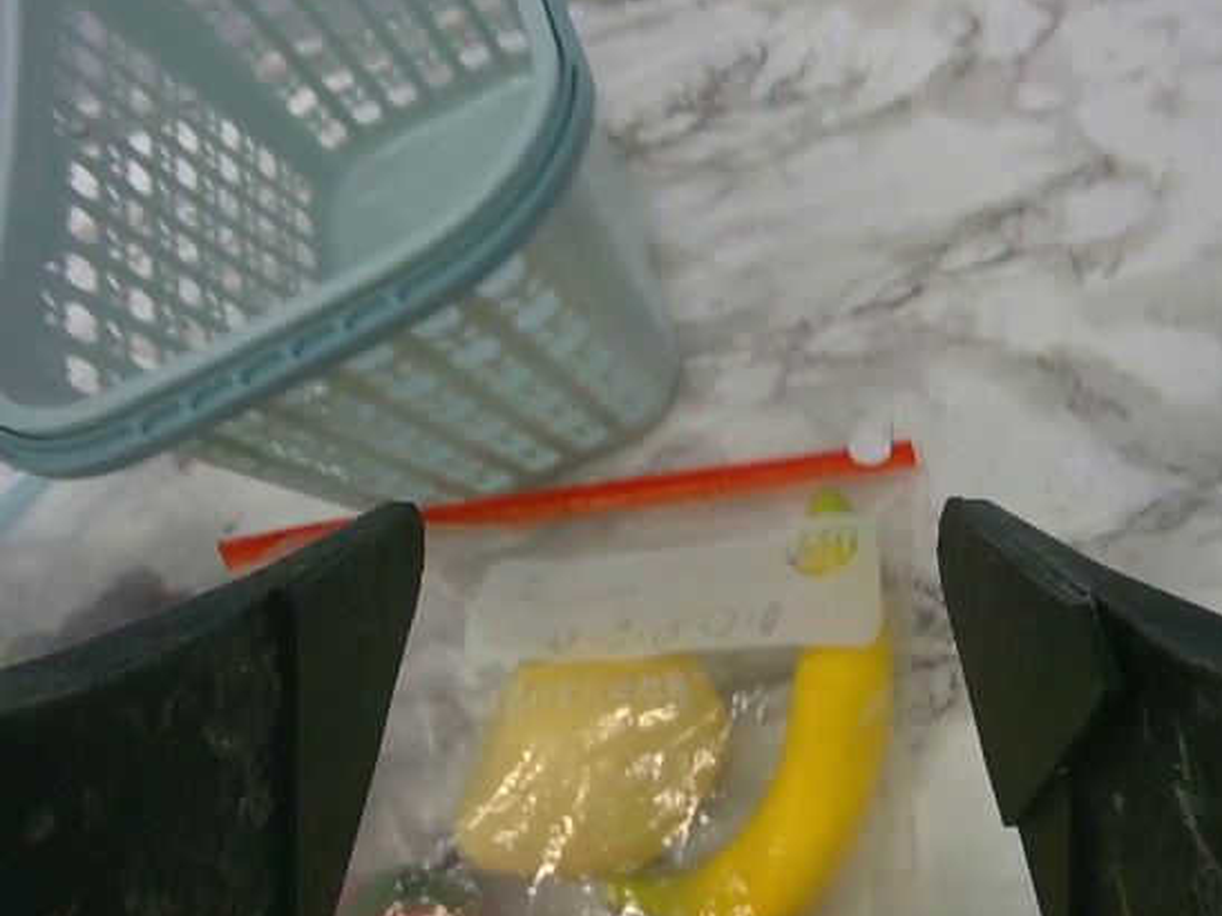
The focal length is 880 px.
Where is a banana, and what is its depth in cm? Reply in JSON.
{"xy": [816, 785], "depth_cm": 26.2}
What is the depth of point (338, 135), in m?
0.48
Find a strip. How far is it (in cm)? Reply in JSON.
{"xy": [581, 499], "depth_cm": 34.4}
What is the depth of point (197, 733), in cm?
8.3
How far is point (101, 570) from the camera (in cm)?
42.8
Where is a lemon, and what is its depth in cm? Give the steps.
Position in the image: (593, 762)
Edges: (474, 768), (720, 768)
Size in pixels = 720 - 474 = 246 px
True size ≈ 7.5 cm
Distance from the camera = focal length * true size / size in pixels = 880 * 7.5 / 246 = 26.8 cm
